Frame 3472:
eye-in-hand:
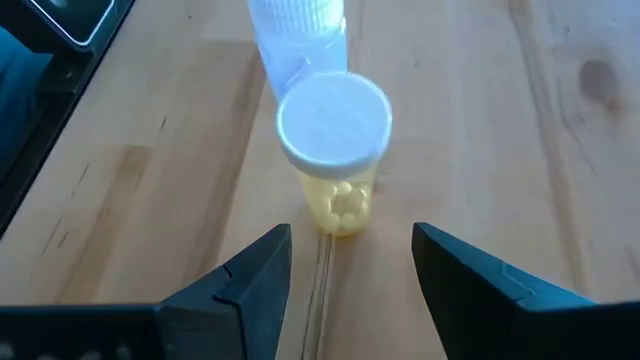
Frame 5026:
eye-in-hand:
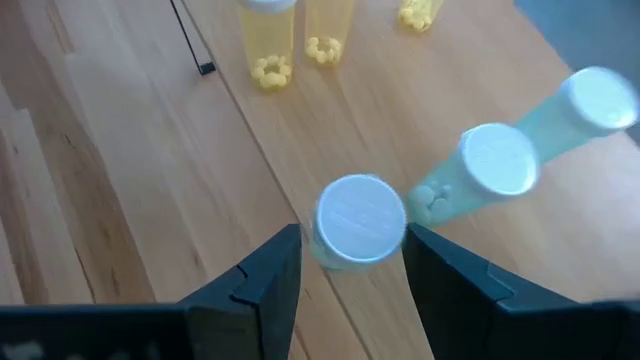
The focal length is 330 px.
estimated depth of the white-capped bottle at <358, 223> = 9cm
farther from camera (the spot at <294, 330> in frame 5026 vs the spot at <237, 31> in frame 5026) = the spot at <294, 330> in frame 5026
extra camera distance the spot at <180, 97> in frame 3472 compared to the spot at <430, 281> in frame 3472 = 7cm
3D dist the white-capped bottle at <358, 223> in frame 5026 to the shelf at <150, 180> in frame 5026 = 27cm
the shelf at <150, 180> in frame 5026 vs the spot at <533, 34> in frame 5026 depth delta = 8cm
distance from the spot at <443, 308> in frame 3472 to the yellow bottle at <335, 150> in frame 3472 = 5cm
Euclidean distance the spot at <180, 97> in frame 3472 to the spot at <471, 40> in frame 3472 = 15cm
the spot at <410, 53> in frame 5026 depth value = 20cm
